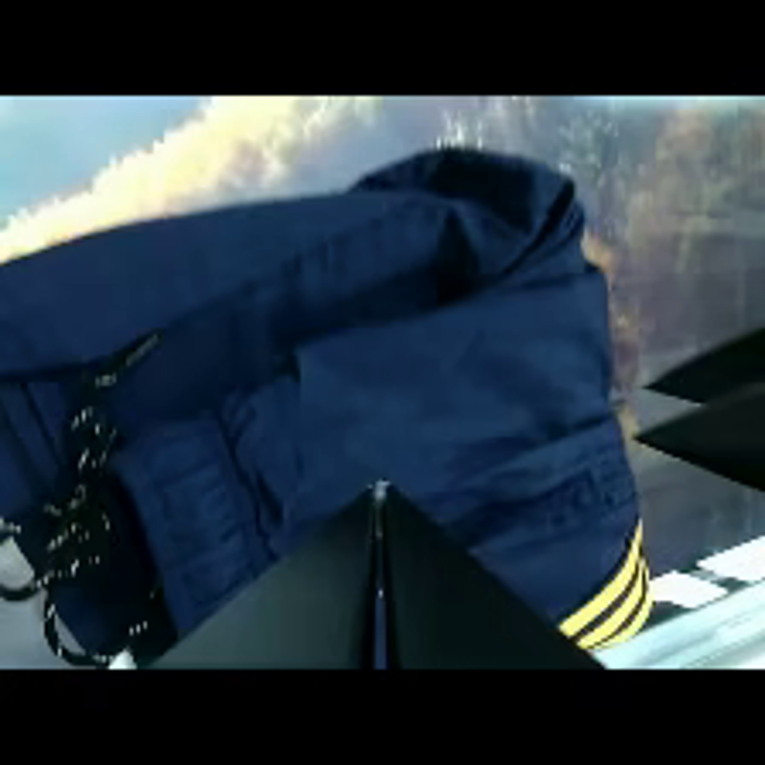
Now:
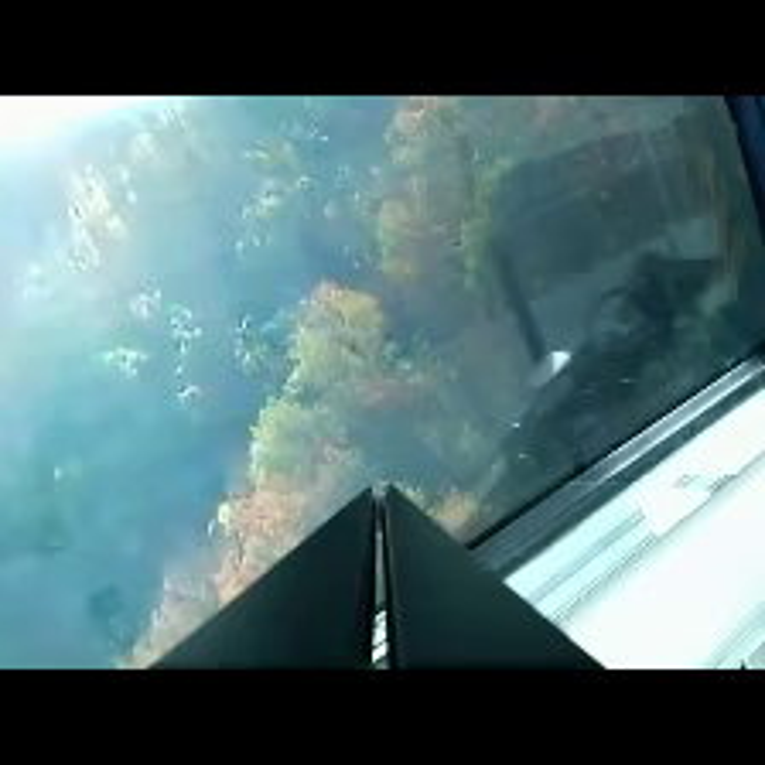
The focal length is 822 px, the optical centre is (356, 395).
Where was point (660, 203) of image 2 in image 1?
out of view
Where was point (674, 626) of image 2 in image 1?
out of view
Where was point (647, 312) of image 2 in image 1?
out of view
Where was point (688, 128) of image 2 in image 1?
out of view
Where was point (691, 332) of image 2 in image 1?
out of view
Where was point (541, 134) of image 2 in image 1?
out of view
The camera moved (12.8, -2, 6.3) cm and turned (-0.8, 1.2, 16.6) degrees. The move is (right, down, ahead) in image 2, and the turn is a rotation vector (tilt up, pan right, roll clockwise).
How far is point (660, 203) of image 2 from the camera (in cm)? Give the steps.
Same point in image 1: out of view, so can't triangulate
Depth ~ 51.2 cm
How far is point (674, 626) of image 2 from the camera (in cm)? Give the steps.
Same point in image 1: out of view, so can't triangulate
Depth ~ 50.9 cm
